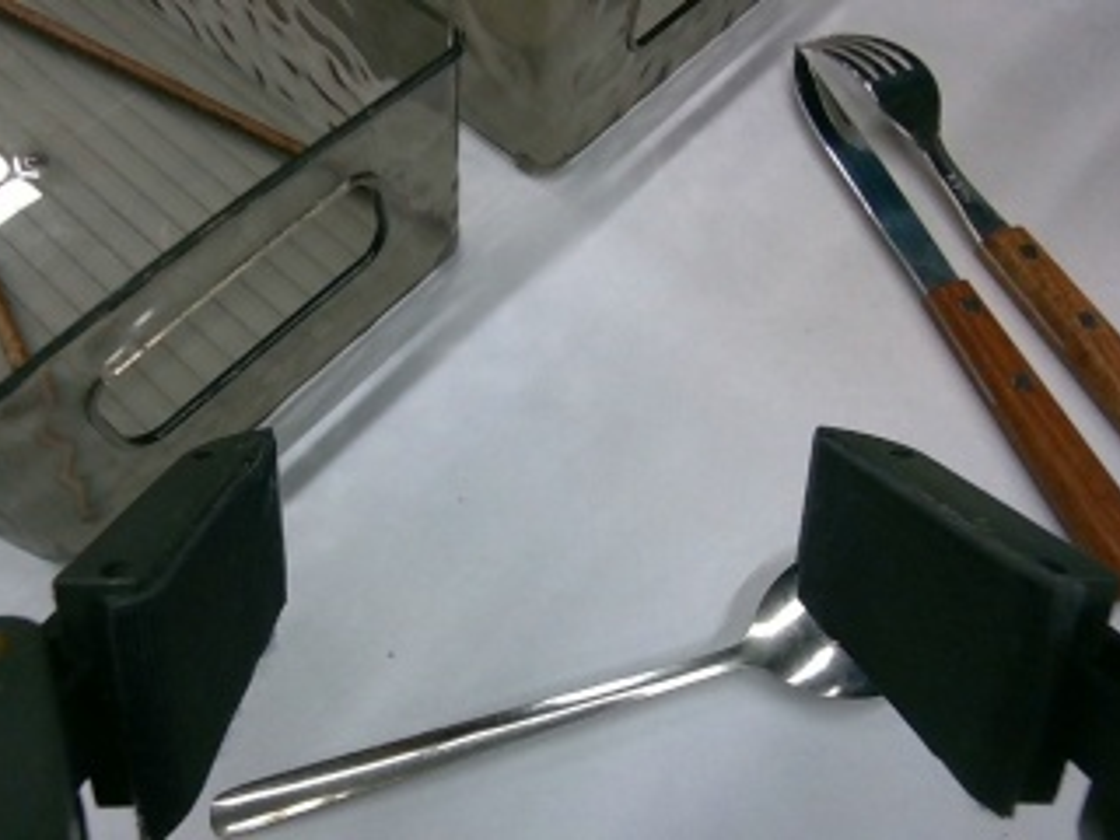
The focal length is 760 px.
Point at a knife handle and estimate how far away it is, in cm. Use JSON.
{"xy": [1097, 516], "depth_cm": 19.7}
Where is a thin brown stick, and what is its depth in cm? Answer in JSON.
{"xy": [68, 36], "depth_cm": 27.4}
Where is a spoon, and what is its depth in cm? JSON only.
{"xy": [785, 649], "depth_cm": 18.7}
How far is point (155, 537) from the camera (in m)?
0.072
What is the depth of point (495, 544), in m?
0.202
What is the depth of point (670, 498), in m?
0.208
